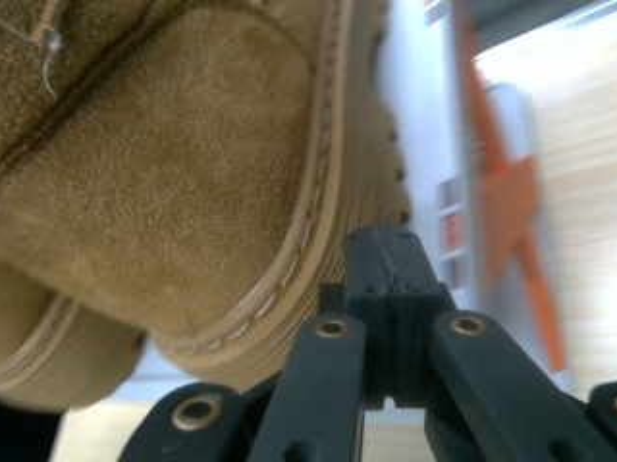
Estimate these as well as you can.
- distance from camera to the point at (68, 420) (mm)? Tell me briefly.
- 594 millimeters from the camera.
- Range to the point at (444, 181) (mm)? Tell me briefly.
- Close to 116 millimeters.
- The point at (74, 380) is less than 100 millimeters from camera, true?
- no
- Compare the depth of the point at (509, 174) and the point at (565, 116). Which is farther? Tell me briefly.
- The point at (565, 116) is further.
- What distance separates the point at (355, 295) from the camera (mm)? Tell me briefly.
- Looks like 82 millimeters.
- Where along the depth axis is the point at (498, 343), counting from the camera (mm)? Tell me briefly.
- 66 millimeters.
